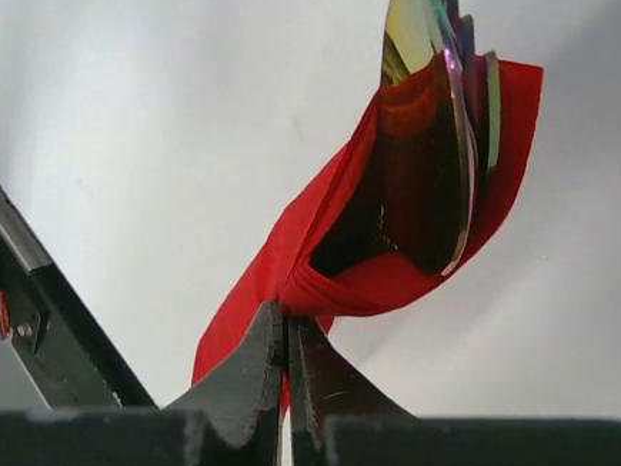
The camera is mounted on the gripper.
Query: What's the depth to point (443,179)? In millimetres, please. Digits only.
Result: 114
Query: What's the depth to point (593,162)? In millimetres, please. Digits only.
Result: 189
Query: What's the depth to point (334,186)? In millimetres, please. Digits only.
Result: 129
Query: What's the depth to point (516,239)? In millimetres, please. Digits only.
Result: 211
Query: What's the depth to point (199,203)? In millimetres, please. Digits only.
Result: 324
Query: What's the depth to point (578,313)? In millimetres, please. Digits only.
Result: 203
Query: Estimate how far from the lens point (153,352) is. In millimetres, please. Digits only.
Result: 396
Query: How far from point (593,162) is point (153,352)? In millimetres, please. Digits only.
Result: 313
